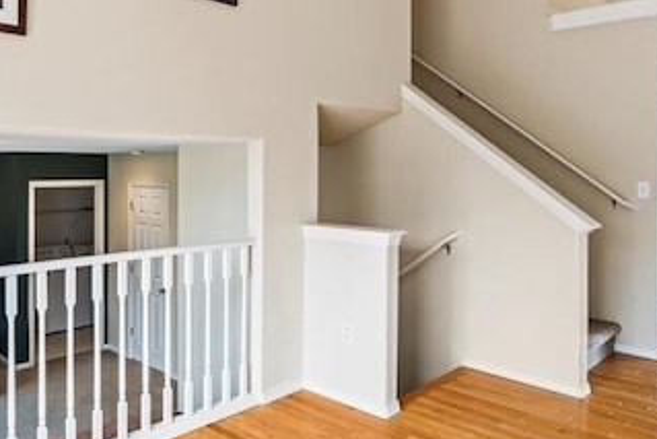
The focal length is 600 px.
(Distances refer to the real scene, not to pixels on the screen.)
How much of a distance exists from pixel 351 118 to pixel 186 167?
1.19m

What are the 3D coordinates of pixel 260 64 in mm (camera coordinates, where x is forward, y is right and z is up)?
(3058, -369, 815)

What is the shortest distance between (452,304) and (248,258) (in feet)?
5.05

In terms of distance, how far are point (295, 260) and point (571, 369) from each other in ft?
5.42

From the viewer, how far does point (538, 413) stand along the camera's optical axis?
3.38 meters

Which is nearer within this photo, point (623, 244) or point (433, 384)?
point (433, 384)

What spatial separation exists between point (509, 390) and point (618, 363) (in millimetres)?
1046

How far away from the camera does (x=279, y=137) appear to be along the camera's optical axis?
3.21 m

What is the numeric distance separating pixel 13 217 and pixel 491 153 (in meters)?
5.23

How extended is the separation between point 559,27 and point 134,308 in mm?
4509

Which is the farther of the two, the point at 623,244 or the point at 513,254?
the point at 623,244

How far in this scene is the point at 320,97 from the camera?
3.43m

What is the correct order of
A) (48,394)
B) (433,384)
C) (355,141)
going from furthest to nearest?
1. (48,394)
2. (355,141)
3. (433,384)

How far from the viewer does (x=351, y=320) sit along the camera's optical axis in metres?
3.31

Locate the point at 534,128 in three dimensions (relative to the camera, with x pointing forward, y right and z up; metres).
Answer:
(4.75, 1.51, 0.70)

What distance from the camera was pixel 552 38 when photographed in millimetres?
4555

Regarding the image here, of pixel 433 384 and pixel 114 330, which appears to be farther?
pixel 114 330

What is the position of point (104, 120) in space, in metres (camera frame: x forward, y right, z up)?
(2.40, -0.96, 0.42)

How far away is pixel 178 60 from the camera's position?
2668 mm

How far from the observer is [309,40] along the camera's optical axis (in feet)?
11.0

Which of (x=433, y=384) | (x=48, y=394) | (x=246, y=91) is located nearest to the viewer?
(x=246, y=91)

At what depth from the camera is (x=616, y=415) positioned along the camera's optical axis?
134 inches

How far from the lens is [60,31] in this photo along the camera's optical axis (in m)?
2.22
